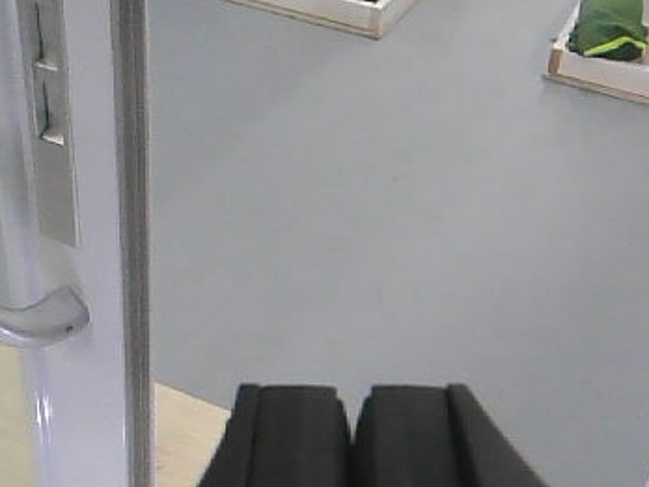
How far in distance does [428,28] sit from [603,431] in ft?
5.408

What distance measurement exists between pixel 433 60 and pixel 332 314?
120.3 centimetres

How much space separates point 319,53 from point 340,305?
1.113 m

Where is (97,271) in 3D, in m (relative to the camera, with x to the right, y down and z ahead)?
(-0.126, 0.015, 0.519)

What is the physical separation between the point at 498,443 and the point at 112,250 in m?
0.429

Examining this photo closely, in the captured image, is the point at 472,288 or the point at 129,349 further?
the point at 472,288

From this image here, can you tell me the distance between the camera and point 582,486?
1.478 meters

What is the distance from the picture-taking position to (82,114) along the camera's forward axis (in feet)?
1.521

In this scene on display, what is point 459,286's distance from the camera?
72.90 inches

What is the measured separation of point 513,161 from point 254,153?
640 millimetres

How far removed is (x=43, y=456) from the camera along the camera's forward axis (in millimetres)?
643

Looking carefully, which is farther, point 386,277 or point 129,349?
point 386,277

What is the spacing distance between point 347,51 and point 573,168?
31.21 inches

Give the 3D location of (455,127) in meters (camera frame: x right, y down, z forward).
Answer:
(0.341, -0.301, 2.376)

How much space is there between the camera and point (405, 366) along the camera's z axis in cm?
165.0

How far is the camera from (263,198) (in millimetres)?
2034

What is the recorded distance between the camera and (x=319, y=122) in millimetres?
2338

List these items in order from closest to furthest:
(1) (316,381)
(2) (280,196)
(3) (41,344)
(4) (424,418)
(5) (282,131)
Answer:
1. (4) (424,418)
2. (3) (41,344)
3. (1) (316,381)
4. (2) (280,196)
5. (5) (282,131)

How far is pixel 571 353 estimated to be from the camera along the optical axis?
67.83 inches

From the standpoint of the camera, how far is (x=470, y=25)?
2.922m

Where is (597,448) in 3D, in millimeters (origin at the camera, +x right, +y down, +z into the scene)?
(453, 341, 1541)

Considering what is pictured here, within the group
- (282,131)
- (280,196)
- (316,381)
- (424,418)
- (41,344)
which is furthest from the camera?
(282,131)
